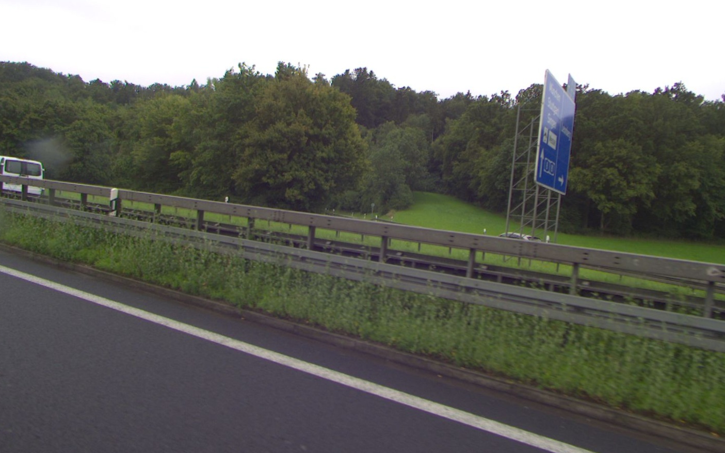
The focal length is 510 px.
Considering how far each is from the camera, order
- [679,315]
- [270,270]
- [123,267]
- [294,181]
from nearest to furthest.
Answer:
[679,315], [270,270], [123,267], [294,181]

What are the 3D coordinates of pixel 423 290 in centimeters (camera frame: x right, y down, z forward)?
(81, 82, 682)

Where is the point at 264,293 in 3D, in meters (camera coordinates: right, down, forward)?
(-1.52, 0.99, 7.87)

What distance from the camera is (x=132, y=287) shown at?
8803 mm

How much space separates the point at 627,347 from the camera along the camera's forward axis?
568cm

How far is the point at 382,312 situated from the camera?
694 centimetres

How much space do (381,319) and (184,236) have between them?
14.0ft

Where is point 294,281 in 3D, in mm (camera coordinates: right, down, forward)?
(-1051, 820, 7860)

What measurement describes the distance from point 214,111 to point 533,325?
4199 cm

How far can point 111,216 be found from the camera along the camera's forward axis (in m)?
10.3

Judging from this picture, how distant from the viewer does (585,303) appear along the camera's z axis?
5842 millimetres

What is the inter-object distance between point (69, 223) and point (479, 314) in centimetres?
838

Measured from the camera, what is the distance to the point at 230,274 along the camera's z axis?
786cm

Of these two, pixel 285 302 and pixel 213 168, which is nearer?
pixel 285 302

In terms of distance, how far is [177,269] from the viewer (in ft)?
28.5

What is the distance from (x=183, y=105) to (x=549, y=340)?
49.9 m

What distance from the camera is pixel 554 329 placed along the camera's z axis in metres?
6.28

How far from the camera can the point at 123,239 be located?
392 inches

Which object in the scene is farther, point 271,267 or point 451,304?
point 271,267

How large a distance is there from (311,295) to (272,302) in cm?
57

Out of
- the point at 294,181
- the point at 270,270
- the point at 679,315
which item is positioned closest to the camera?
the point at 679,315

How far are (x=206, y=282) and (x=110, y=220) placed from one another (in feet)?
11.5
